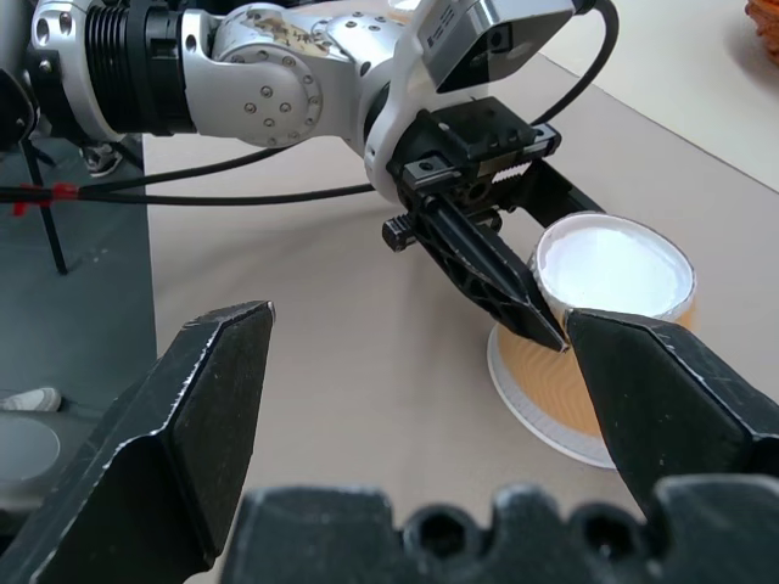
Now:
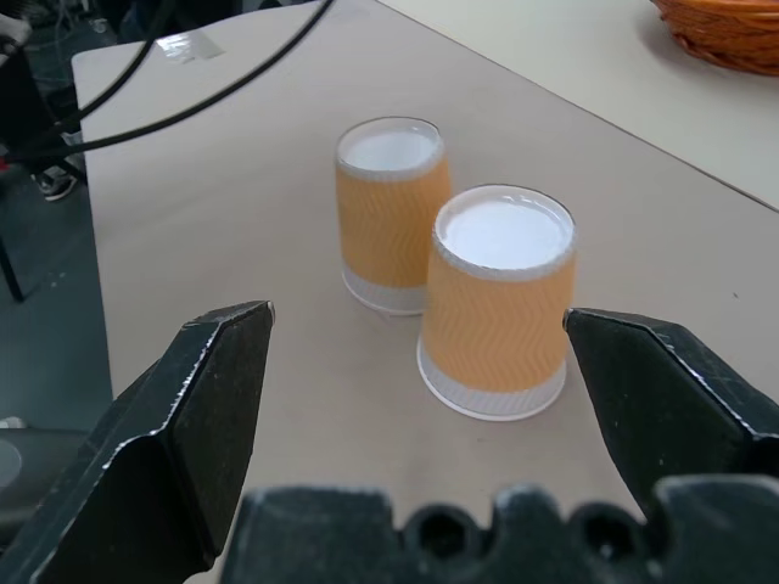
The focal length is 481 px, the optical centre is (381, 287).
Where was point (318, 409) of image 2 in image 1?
[376, 430]
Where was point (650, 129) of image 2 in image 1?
[739, 153]
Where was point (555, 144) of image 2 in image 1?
[633, 162]
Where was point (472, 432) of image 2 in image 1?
[543, 472]
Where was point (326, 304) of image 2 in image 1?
[387, 316]
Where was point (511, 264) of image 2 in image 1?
[620, 302]
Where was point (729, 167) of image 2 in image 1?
out of view
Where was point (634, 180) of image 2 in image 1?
[722, 208]
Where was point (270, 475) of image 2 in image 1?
hidden
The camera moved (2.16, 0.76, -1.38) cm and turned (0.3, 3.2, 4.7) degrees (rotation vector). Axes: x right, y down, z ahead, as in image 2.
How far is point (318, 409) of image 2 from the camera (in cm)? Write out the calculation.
In image 1: (376, 430)
Lens distortion: small
Corrected for the turn = (376, 430) rotated by (-0.3, -3.2, -4.7) degrees = (361, 434)
Disparity in x = 361 − 318 = 43 px
Pixels from centre = 361 − 381 = -20 px
Depth = (focal length × move right − pixels from centre × move ahead) / disparity = (481 × 2.16 − (-20) × (-1.38)) / 43 = (1038.96 − 27.6) / 43 = 1011.36 / 43 = 23.5 cm
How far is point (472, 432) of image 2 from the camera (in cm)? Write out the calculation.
In image 1: (543, 472)
Lens distortion: small
Corrected for the turn = (543, 472) rotated by (-0.3, -3.2, -4.7) degrees = (528, 459)
Disparity in x = 528 − 472 = 56 px
Pixels from centre = 528 − 381 = 147 px
Depth = (focal length × move right − pixels from centre × move ahead) / disparity = (481 × 2.16 − 147 × (-1.38)) / 56 = (1038.96 − (-202.86)) / 56 = 1241.82 / 56 = 22.2 cm
